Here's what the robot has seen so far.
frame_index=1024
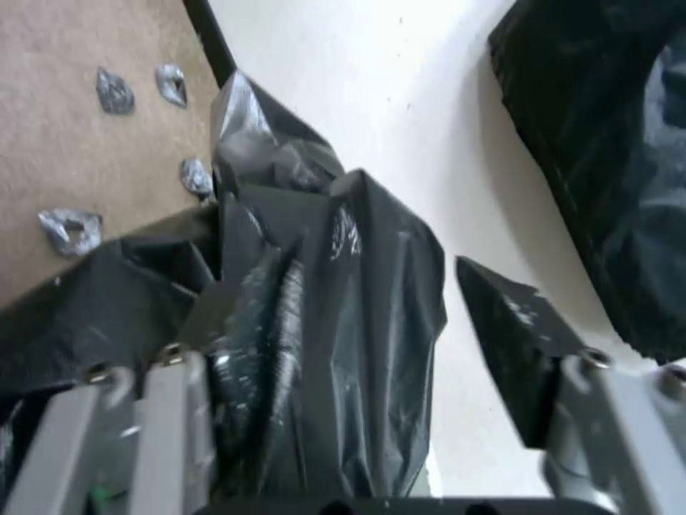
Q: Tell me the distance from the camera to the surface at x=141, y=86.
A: About 564 mm
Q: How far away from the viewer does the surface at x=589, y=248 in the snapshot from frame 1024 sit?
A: About 331 mm
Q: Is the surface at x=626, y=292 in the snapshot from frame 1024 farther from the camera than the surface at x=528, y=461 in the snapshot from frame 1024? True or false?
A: False
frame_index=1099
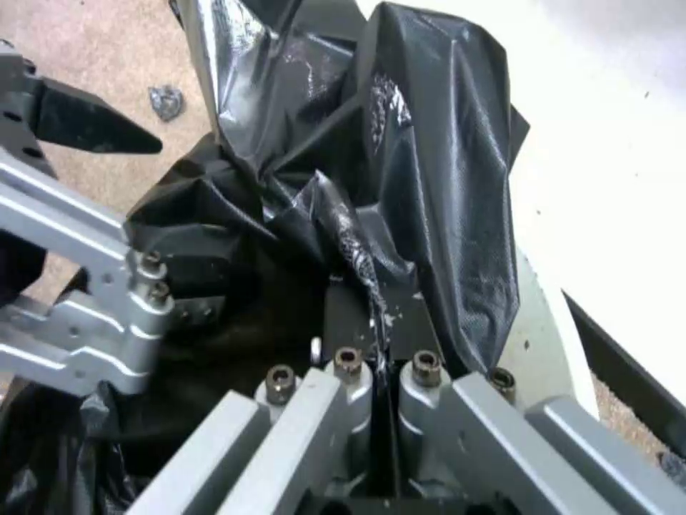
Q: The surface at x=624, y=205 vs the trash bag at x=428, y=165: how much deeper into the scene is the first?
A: About 259 mm
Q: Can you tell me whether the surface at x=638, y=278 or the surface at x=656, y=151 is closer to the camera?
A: The surface at x=656, y=151
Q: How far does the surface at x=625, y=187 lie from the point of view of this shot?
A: About 385 mm
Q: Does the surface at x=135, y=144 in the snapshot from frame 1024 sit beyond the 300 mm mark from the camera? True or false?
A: True
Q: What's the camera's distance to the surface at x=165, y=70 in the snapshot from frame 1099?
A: About 598 mm
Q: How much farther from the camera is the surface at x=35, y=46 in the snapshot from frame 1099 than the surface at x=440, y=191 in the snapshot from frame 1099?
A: About 430 mm
